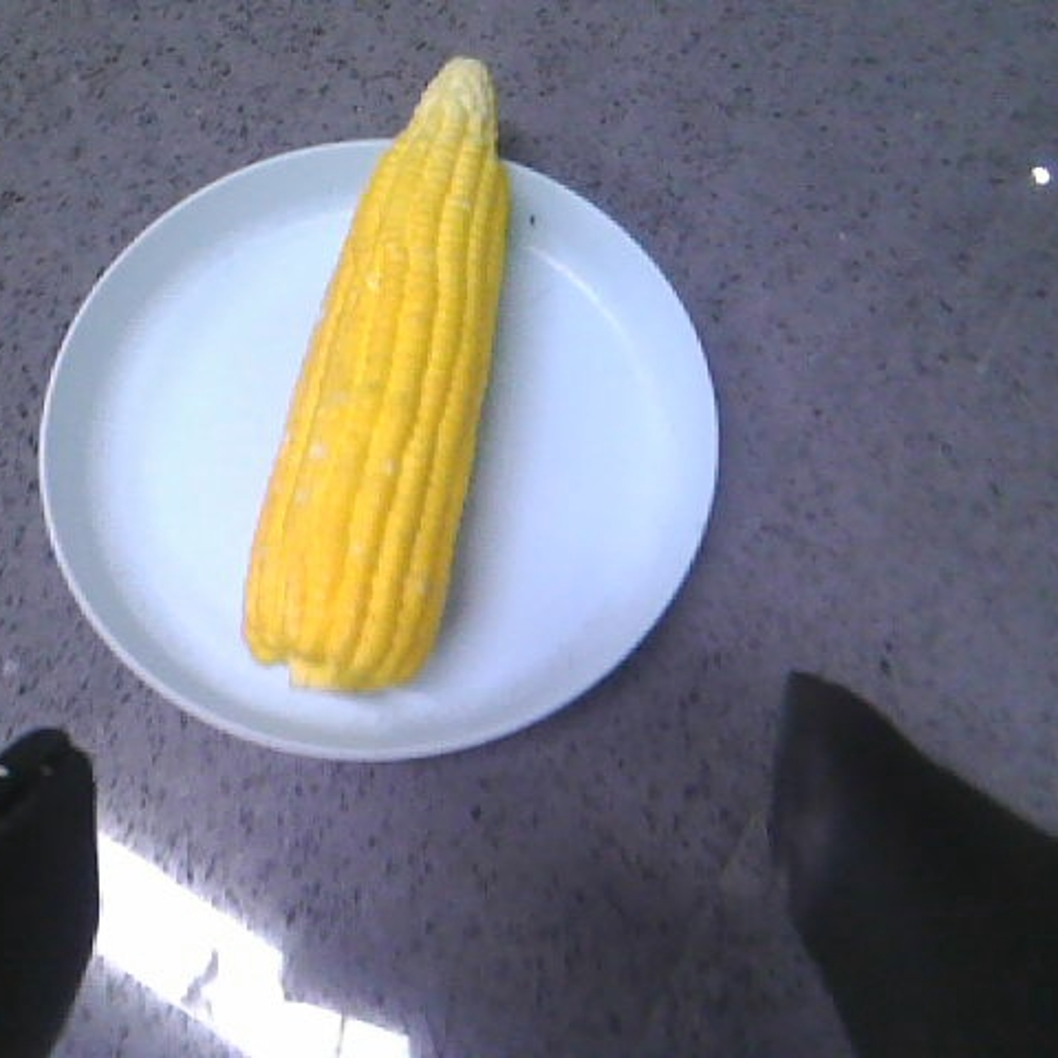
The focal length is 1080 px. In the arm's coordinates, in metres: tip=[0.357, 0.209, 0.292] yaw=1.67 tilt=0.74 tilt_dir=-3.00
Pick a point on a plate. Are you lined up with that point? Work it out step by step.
Plate: pixel (153, 422)
Spot straight below the gripper: (474, 884)
Offset right in the image ≈ -0.089 m
Offset up in the image ≈ 0.128 m
Image right, in the arm's axes = (cos(yaw), sin(yaw)) = (cos(1.67), sin(1.67)) = (-0.099, 0.995)
Image up, in the arm's axes = (-sin(yaw), cos(yaw)) = (-0.995, -0.099)
Move = offset right · image right + offset up · image up = -0.089 · (-0.099, 0.995) + 0.128 · (-0.995, -0.099) = (-0.119, -0.101) m
Target = tip + move = (0.357, 0.209) + (-0.119, -0.101) = (0.238, 0.108) m
Length of the move = √((-0.119)² + (-0.101)²) = 0.156 m
Lined up (within 0.02 m)? 0.156 ≥ 0.02, so no
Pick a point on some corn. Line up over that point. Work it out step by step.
Corn: pixel (380, 422)
Spot straight below the gripper: (474, 884)
Offset right in the image ≈ -0.019 m
Offset up in the image ≈ 0.105 m
Image right, in the arm's axes = (cos(yaw), sin(yaw)) = (cos(1.67), sin(1.67)) = (-0.099, 0.995)
Image up, in the arm's axes = (-sin(yaw), cos(yaw)) = (-0.995, -0.099)
Move = offset right · image right + offset up · image up = -0.019 · (-0.099, 0.995) + 0.105 · (-0.995, -0.099) = (-0.103, -0.029) m
Target = tip + move = (0.357, 0.209) + (-0.103, -0.029) = (0.254, 0.180) m
Length of the move = √((-0.103)² + (-0.029)²) = 0.107 m
Lined up to begin with (within 0.02 m)? 0.107 ≥ 0.02, so no
